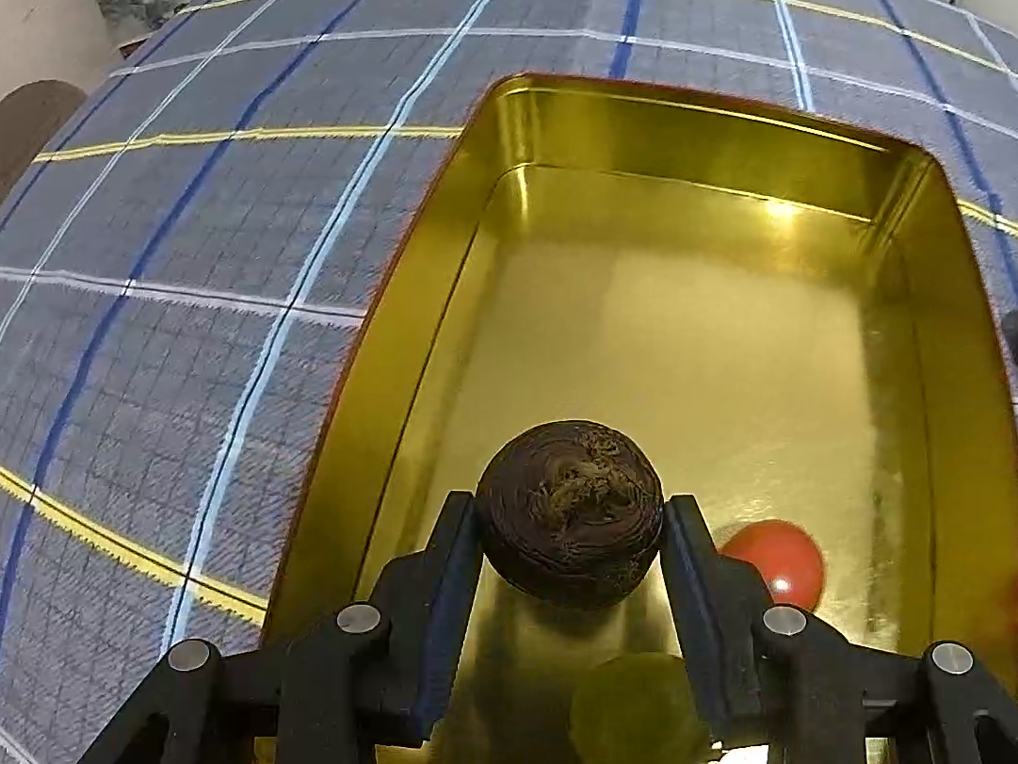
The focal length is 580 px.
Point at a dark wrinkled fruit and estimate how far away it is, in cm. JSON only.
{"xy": [568, 500], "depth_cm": 10.5}
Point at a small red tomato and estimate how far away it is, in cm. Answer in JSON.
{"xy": [788, 560], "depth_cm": 13.1}
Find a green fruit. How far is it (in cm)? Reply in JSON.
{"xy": [637, 725], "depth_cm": 10.9}
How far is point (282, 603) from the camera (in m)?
0.110
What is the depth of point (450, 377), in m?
0.188
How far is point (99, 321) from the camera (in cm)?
20.7
